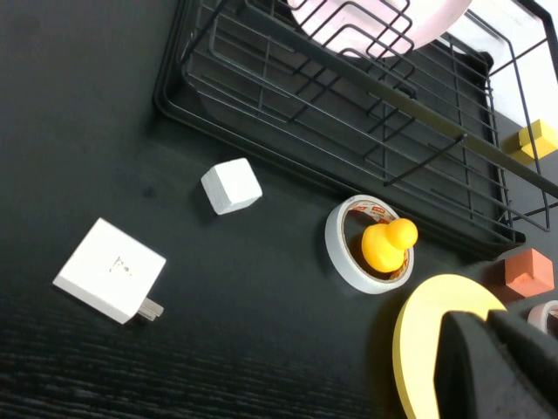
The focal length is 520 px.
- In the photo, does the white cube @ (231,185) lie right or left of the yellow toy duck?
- Left.
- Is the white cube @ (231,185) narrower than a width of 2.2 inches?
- Yes.
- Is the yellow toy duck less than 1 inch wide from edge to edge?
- No.
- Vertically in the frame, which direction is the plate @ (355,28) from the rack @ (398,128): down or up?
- Up.
